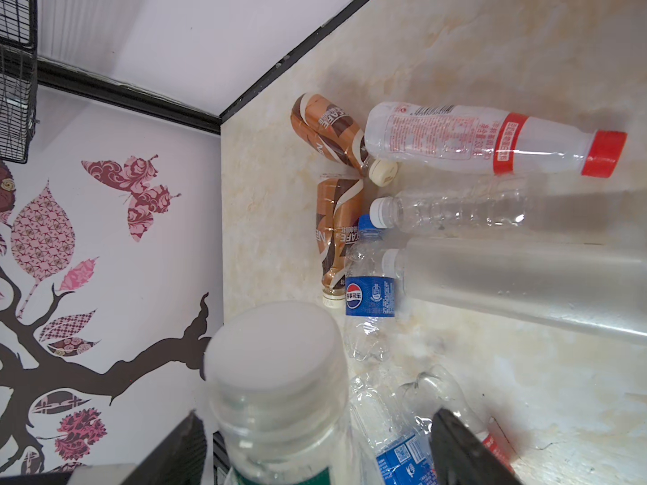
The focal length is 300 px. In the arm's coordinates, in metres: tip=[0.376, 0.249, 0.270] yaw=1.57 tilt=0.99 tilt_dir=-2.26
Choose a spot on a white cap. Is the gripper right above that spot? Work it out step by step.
White cap: at (384, 169)
Where the gripper would land: (537, 335)
Gap right in the picture ≈ -0.127 m
Gap up in the picture ≈ 0.165 m
Picture right, in the arm's axes = (cos(yaw), sin(yaw)) = (cos(1.57), sin(1.57)) = (0.001, 1.000)
Picture up, in the arm's axes = (-sin(yaw), cos(yaw)) = (-1.000, 0.001)
Move = gap right × picture right + gap up × picture up = -0.127 × (0.001, 1.000) + 0.165 × (-1.000, 0.001) = (-0.165, -0.127) m
Target = tip + move = (0.376, 0.249) + (-0.165, -0.127) = (0.211, 0.122) m
Distance to move = √((-0.165)² + (-0.127)²) = 0.208 m
Lined up (within 0.02 m)? 0.208 ≥ 0.02, so no
